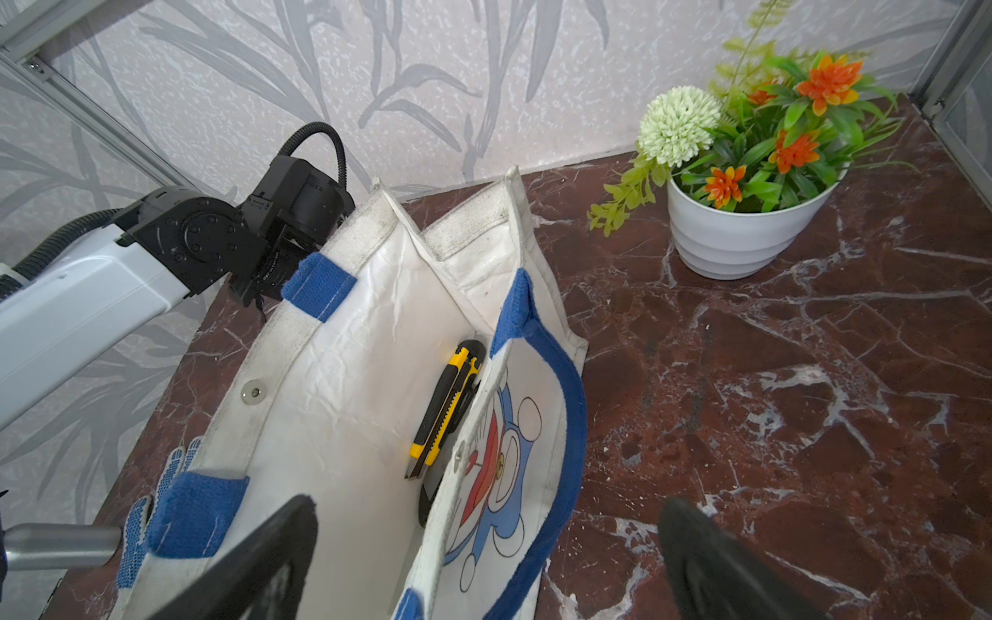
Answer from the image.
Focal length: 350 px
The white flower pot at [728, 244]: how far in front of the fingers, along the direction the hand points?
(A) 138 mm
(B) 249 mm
(B) 249 mm
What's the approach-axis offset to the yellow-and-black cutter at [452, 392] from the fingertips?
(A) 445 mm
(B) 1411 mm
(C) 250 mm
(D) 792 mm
(C) 250 mm
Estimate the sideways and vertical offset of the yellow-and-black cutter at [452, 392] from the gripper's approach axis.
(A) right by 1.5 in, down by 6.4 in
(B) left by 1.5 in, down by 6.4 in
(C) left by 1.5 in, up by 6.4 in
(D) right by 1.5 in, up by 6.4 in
(B) left by 1.5 in, down by 6.4 in
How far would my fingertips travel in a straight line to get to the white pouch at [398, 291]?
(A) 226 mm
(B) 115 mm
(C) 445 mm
(A) 226 mm
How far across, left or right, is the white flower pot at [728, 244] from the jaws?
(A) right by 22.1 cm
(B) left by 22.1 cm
(A) right by 22.1 cm
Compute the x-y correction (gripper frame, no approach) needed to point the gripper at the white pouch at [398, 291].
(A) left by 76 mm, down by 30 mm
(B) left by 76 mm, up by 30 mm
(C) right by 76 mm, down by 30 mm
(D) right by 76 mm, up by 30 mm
(A) left by 76 mm, down by 30 mm
